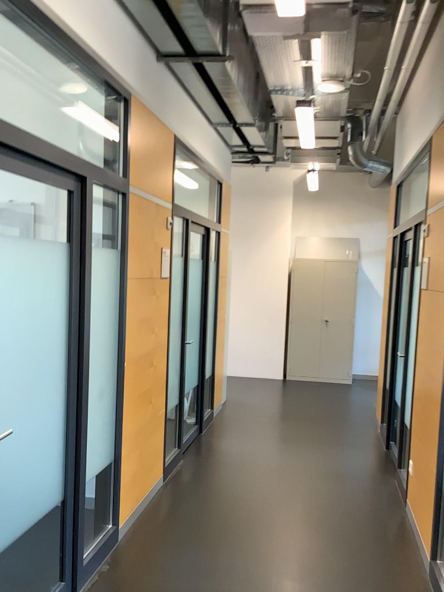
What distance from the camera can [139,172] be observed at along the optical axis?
4174 millimetres

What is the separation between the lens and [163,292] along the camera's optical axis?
4.68 m

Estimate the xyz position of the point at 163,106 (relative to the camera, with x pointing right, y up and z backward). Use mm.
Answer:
(-394, 1287, -4401)

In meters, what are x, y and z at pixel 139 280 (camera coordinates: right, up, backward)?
(-0.54, 0.10, -4.18)

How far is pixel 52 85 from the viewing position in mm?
4224

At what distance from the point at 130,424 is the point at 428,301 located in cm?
202

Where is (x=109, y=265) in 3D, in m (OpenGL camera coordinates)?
(-0.63, 0.17, -3.61)

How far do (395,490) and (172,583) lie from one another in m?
2.19

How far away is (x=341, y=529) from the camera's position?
402 centimetres

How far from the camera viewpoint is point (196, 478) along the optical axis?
4.94 m

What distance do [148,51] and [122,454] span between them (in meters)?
2.50

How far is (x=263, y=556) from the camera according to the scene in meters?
3.61

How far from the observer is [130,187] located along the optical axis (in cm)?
408

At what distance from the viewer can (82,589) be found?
10.4 ft

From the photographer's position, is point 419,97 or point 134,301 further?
point 419,97

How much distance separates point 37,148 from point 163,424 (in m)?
2.78

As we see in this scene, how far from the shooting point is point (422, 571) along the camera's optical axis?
11.3ft

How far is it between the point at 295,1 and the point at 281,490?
3.30 meters

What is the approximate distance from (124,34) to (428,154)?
2.09 metres
